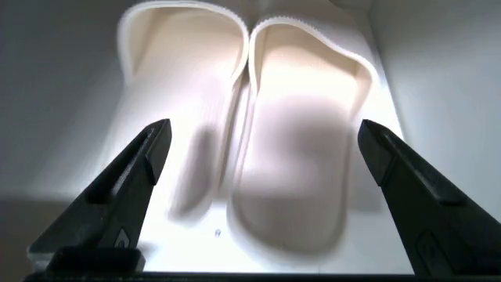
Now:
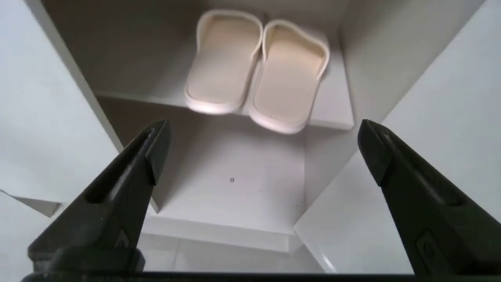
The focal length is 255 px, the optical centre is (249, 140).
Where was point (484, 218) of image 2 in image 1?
on the gripper
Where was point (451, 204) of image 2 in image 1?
on the gripper
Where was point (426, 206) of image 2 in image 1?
on the gripper
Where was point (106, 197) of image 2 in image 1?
on the gripper
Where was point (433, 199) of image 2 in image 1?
on the gripper
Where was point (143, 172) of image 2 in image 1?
on the gripper
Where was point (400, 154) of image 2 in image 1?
on the gripper
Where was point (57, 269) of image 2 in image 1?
on the gripper
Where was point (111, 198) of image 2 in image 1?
on the gripper
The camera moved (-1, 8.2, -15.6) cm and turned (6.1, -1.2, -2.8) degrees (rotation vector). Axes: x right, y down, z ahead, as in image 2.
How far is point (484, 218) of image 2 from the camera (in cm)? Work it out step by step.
In image 1: it moves with the camera, so can't triangulate
Estimated depth ~ 7.0 cm
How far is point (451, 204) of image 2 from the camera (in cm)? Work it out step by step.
In image 1: it moves with the camera, so can't triangulate
Estimated depth ~ 7.5 cm
